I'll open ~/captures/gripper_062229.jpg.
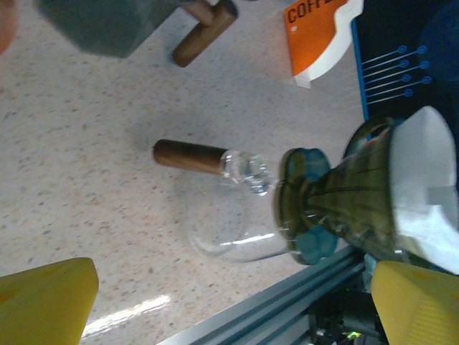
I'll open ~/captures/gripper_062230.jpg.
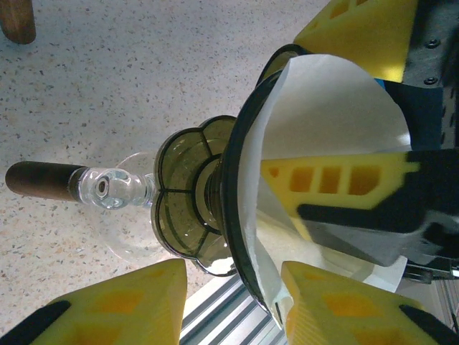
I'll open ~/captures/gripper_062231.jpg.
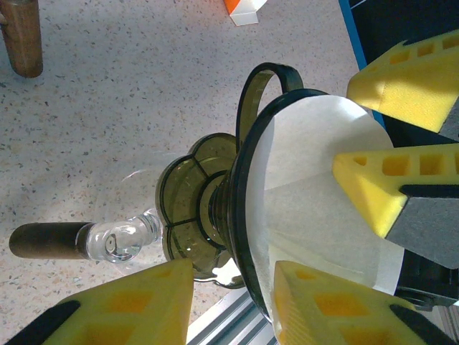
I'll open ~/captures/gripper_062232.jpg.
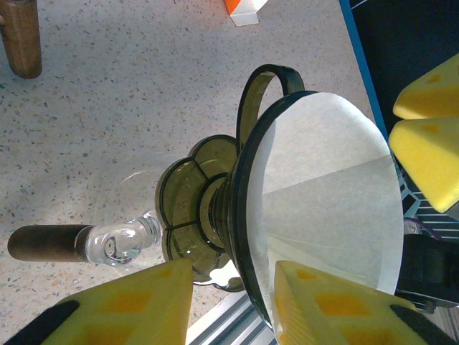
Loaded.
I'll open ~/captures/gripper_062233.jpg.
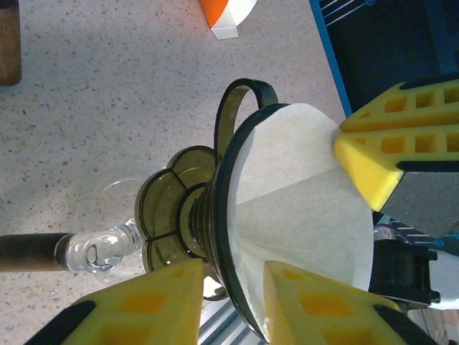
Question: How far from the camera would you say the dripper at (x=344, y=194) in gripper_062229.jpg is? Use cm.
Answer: 18 centimetres

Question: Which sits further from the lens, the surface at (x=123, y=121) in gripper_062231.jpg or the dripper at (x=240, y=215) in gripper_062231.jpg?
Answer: The surface at (x=123, y=121) in gripper_062231.jpg

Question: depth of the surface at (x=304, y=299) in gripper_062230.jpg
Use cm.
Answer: 7 centimetres

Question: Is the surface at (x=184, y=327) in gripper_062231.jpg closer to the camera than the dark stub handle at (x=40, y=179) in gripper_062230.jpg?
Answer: Yep

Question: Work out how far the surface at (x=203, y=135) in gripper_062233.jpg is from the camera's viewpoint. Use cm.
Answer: 33 centimetres

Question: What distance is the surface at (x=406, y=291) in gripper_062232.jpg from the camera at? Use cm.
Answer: 32 centimetres

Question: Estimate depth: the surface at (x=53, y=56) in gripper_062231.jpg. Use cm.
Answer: 23 centimetres

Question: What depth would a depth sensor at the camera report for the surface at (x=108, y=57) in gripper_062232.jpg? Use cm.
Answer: 26 centimetres

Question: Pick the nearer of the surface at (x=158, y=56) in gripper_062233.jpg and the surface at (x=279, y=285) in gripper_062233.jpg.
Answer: The surface at (x=279, y=285) in gripper_062233.jpg

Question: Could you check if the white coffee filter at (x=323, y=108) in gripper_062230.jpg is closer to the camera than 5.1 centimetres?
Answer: Nope

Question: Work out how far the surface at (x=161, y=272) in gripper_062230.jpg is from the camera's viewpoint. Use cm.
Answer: 8 centimetres

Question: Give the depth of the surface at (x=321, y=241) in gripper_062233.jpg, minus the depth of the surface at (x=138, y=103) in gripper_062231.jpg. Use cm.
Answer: -13 centimetres

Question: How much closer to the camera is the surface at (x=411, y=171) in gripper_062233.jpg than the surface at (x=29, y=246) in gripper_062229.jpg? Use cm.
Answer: 7 centimetres

